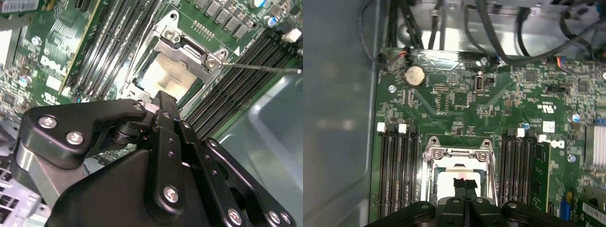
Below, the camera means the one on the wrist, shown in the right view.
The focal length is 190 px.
Prompt: How far is the cpu at [445, 182] from me, looking through this camera, in millimetres? Leave out the unit.
Response: 188

Prompt: How far is it from the cpu at [445, 182] over to the point at [445, 124], in millimetres? Leave out the unit.
Response: 59

Prompt: I want to know how far the point at [349, 181] is from the camera. Use millimetres. Leave out the unit.
Response: 157

Prompt: For the log: distance between the point at [336, 116] and the point at [542, 160], in millimetres? Leave out the unit.
Response: 181

Prompt: Next: the point at [542, 160] or the point at [320, 179], which is closer to the camera?
Response: point at [320, 179]

Prompt: Which one is farther, camera-wise: the point at [445, 124] or the point at [336, 116]?
Response: point at [445, 124]

